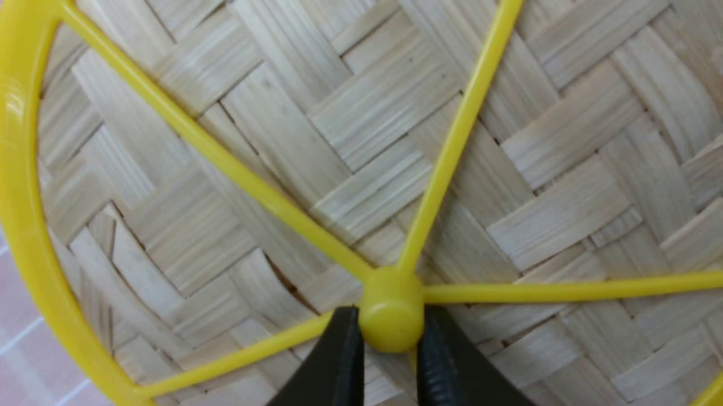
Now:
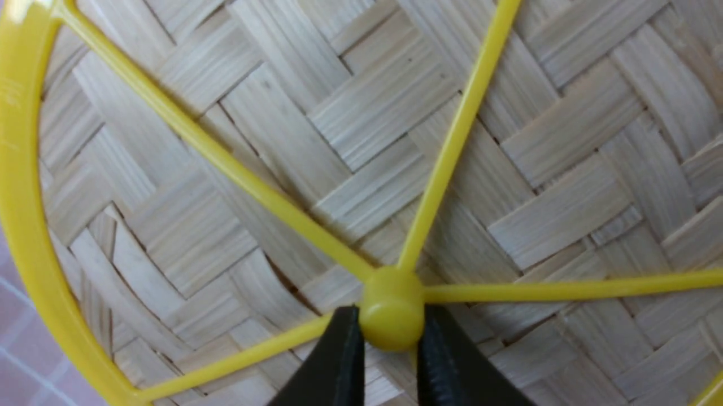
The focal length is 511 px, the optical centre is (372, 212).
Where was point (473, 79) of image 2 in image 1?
moved
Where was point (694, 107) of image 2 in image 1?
moved
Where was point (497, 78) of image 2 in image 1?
moved
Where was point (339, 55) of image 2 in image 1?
moved
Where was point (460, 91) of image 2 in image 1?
moved
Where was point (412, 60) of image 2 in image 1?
moved
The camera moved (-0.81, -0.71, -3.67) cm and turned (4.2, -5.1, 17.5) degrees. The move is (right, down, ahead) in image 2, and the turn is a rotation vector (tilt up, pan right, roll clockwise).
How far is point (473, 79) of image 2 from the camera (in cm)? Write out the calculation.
Same point in image 1: it moved, so can't triangulate
Estimated depth: about 11.0 cm
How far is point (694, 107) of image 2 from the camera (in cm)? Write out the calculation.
Same point in image 1: it moved, so can't triangulate
Estimated depth: about 10.8 cm
